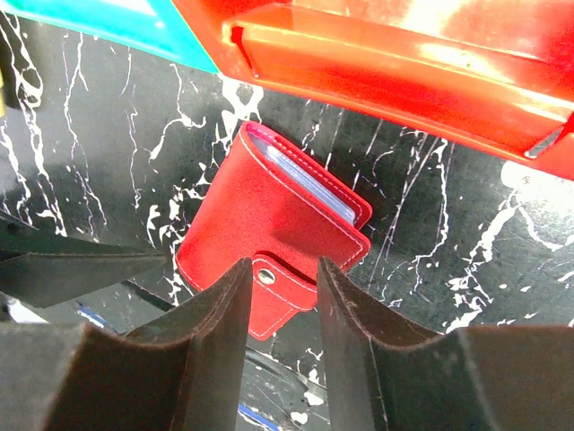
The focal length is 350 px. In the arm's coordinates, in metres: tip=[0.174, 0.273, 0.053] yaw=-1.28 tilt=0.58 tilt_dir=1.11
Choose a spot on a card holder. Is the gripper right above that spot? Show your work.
Card holder: pixel (273, 206)
Going straight down, the gripper lands at: (301, 245)
Gap right in the image ≈ -0.013 m
Gap up in the image ≈ 0.017 m
Image right, in the arm's axes = (cos(yaw), sin(yaw)) = (cos(-1.28), sin(-1.28)) = (0.287, -0.958)
Image up, in the arm's axes = (-sin(yaw), cos(yaw)) = (0.958, 0.287)
Move = gap right × image right + gap up × image up = -0.013 × (0.287, -0.958) + 0.017 × (0.958, 0.287) = (0.013, 0.017) m
Goal = tip + move = (0.174, 0.273) + (0.013, 0.017) = (0.187, 0.290) m
Distance to move = √(0.013² + 0.017²) = 0.021 m
Lined up (within 0.02 m)? 0.021 ≥ 0.02, so no
